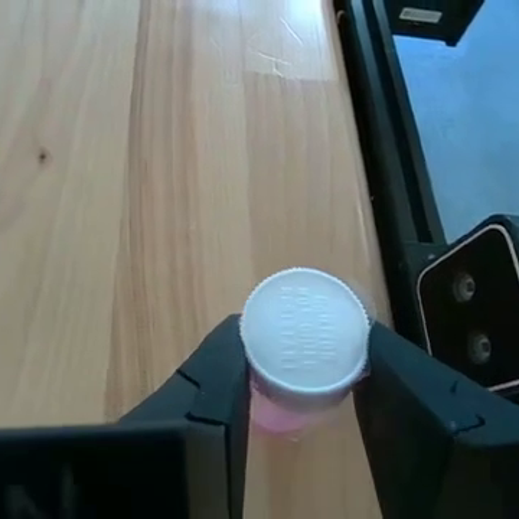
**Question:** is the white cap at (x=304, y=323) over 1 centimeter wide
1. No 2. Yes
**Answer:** 2. Yes

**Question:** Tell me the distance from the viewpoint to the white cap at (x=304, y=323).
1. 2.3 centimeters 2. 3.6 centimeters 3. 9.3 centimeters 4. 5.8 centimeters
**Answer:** 3. 9.3 centimeters

